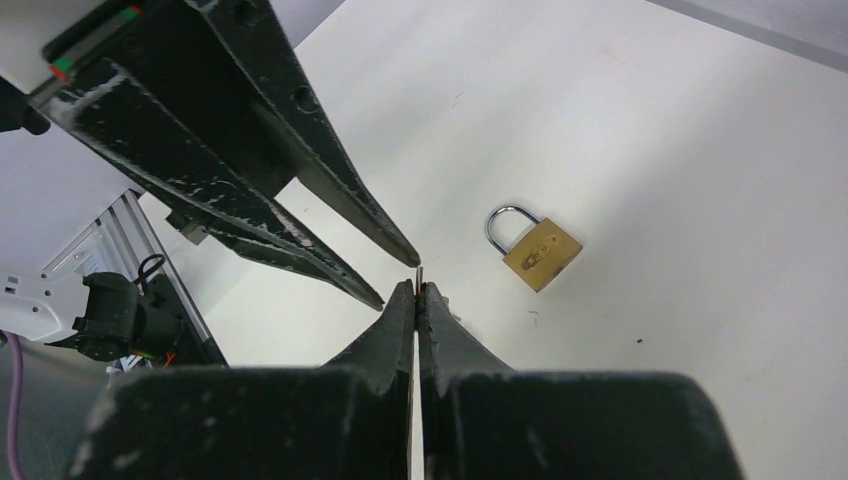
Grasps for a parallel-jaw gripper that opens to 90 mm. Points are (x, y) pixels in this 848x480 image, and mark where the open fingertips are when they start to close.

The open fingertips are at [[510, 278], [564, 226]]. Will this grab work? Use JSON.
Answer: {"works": true}

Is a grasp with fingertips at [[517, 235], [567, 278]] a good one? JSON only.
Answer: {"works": true}

